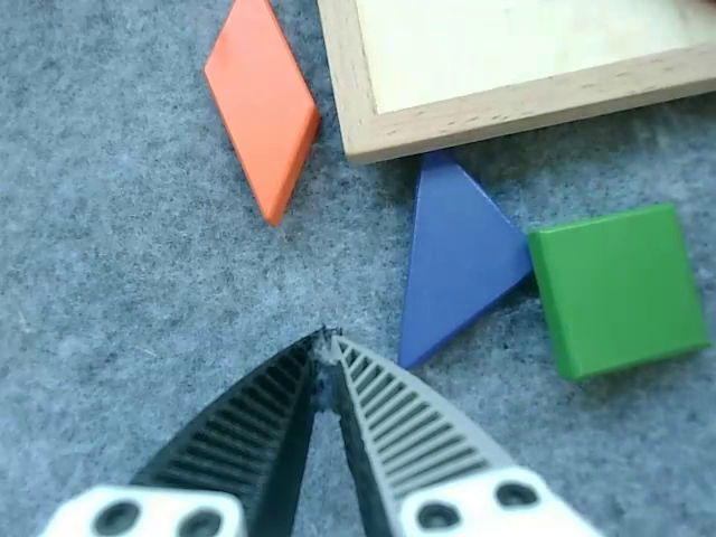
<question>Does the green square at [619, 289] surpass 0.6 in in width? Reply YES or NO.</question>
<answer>YES</answer>
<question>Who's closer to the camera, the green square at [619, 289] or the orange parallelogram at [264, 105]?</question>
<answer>The green square</answer>
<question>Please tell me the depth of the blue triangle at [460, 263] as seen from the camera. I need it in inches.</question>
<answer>About 4.9 in</answer>
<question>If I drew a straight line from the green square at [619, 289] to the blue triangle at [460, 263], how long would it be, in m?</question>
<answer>About 0.035 m</answer>
